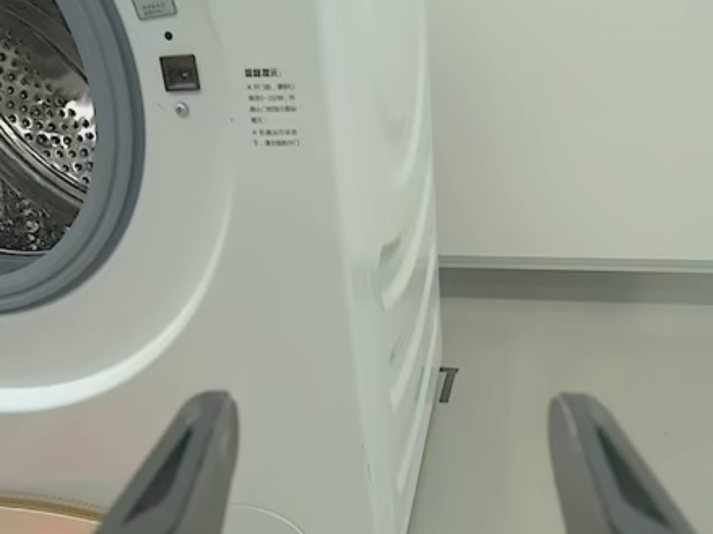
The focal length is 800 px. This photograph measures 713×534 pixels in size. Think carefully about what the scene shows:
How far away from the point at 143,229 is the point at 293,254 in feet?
0.368

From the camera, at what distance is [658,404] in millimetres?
954

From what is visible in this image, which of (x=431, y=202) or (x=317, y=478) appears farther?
(x=431, y=202)

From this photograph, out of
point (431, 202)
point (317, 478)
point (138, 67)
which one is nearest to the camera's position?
point (138, 67)

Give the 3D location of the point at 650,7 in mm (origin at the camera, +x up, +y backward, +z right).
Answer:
(310, -1014, 349)

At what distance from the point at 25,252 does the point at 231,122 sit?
26.1 centimetres

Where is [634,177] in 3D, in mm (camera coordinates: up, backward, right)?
(120, -1096, 366)

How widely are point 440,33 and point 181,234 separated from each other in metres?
0.631

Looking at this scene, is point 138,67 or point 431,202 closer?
point 138,67

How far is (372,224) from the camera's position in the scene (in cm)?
60.2

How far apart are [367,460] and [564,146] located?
0.656 metres

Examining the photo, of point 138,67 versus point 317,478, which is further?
point 317,478

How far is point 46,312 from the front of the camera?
0.599m

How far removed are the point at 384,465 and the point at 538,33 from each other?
64.8cm

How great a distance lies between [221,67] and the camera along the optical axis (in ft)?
1.639

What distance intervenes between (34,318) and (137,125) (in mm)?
182

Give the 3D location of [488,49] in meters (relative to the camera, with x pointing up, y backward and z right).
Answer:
(0.275, -1.070, 0.162)

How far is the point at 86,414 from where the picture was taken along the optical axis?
23.81 inches

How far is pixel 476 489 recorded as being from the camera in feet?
2.740

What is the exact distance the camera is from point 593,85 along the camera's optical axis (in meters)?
1.060

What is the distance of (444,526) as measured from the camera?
78.0 cm

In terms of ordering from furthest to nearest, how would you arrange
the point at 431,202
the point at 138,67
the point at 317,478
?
the point at 431,202
the point at 317,478
the point at 138,67

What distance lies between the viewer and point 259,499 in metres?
0.612
